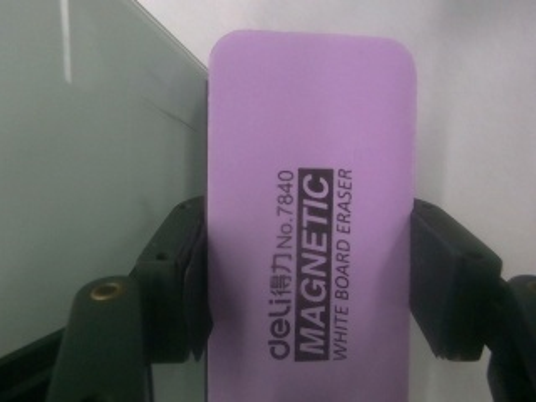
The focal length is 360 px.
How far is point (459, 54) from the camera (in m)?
0.170
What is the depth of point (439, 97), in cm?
16.5
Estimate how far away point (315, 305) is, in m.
0.080
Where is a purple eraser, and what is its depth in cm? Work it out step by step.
Position in the image: (314, 92)
Edges: (208, 216), (407, 216)
Apparent size = 407 - 208 = 199 px
Actual size ≈ 4.4 cm
Depth = focal length · actual size / apparent size = 360 · 4.4 / 199 = 8.0 cm
